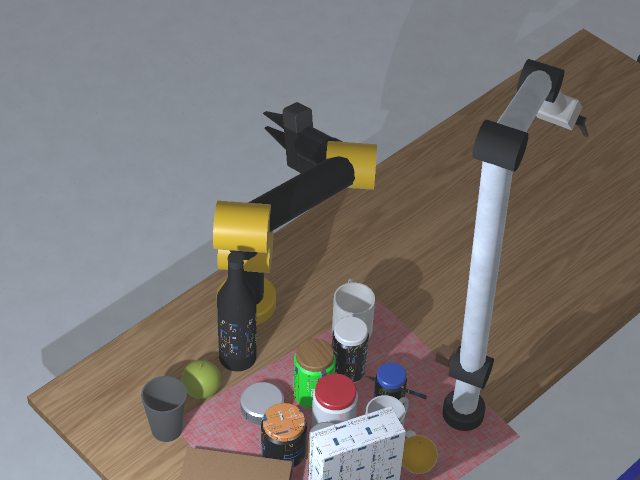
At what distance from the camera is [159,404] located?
8.954 ft

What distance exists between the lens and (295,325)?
2927 mm

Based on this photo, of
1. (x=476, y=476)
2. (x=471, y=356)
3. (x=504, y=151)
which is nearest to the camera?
(x=504, y=151)

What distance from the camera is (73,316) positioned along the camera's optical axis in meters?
3.78

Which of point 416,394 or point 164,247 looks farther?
point 164,247

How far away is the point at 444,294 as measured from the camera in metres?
3.00

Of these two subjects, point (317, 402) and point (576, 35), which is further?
point (576, 35)

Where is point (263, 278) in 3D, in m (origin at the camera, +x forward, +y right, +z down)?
(2.894, -0.116, 0.079)

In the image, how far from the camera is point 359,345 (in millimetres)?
2747

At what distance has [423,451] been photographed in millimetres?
2646

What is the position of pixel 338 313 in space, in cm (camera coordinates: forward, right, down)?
(284.3, 3.7, 14.8)

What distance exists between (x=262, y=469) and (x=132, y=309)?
1250mm

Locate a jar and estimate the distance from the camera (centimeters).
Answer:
(334, 399), 263.0 centimeters

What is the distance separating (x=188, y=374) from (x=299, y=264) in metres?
0.41

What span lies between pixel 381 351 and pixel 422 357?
8.4 centimetres

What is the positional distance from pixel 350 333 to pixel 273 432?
26.1 centimetres

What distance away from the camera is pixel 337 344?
2.75 m

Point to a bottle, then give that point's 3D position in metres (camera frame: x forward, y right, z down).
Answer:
[236, 318], at (2.718, -0.160, 0.151)

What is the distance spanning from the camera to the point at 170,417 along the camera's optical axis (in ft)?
8.69
